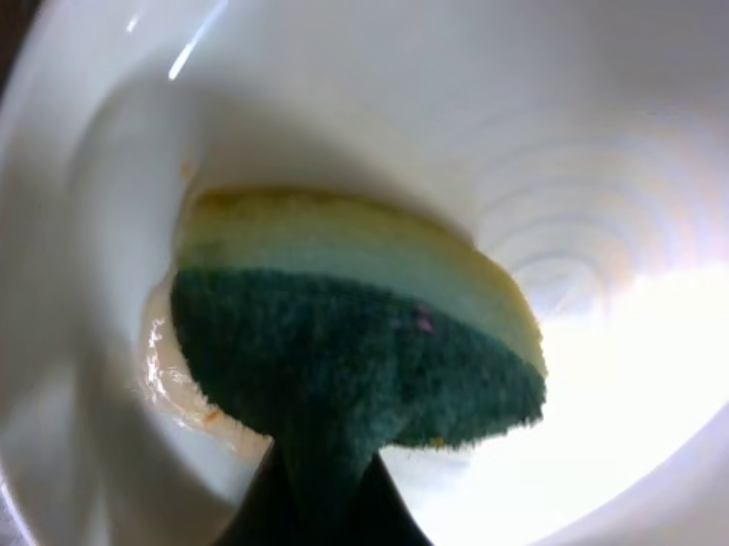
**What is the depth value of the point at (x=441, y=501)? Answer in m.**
0.117

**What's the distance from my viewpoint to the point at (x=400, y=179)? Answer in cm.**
9.1

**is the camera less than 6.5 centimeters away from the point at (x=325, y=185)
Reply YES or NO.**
NO

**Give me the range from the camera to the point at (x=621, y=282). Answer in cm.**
11.6

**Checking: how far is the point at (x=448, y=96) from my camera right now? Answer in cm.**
8.6

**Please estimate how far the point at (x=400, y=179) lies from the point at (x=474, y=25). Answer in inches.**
1.1

